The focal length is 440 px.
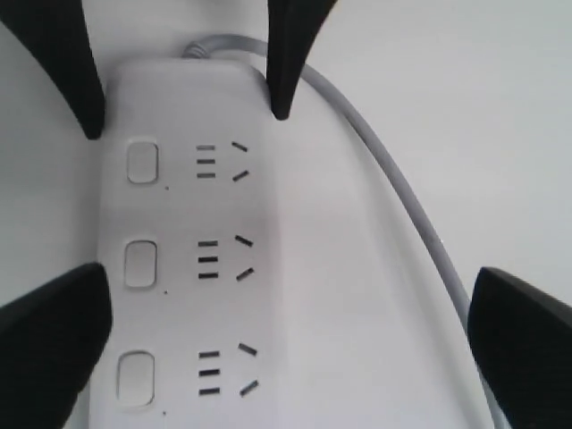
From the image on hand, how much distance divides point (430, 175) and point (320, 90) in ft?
0.24

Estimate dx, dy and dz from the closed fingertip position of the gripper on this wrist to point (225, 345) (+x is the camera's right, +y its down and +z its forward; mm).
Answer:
(-24, 22, 44)

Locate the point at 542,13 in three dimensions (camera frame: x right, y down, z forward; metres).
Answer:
(0.166, -0.118, 0.287)

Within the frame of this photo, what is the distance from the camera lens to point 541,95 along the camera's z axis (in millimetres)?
267

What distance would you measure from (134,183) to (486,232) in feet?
0.58

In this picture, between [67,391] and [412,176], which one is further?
[412,176]

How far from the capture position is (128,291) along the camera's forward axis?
16.4 centimetres

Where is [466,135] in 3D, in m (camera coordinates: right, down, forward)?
(0.101, -0.034, 0.248)

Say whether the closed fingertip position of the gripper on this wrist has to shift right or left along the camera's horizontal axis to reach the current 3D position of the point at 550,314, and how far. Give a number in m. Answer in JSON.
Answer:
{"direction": "right", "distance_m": 0.053}

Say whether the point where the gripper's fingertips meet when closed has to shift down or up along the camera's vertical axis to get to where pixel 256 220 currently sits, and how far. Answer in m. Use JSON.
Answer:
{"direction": "up", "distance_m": 0.024}

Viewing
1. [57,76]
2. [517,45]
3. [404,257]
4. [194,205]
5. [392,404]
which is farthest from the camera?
[517,45]

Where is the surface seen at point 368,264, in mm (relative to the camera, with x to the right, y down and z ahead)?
(40, 33, 214)

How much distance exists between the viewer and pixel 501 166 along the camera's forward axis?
24.7 centimetres

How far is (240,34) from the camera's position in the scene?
0.785ft

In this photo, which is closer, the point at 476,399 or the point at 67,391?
the point at 67,391

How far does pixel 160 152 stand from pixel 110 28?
0.288ft

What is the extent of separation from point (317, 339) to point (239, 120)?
0.341 ft

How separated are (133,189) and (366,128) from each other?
119mm

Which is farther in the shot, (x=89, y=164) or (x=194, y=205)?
(x=89, y=164)

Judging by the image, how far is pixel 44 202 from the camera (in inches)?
7.58

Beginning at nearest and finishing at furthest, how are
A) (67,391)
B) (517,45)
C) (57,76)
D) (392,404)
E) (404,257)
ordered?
(67,391) → (57,76) → (392,404) → (404,257) → (517,45)

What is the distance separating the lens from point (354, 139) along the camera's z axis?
0.23 metres

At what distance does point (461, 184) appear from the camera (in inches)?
9.37

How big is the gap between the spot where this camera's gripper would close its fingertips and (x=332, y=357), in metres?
0.09

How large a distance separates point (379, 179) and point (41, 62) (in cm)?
15.7

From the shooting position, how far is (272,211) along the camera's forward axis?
18.3 cm

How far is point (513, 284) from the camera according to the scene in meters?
0.11
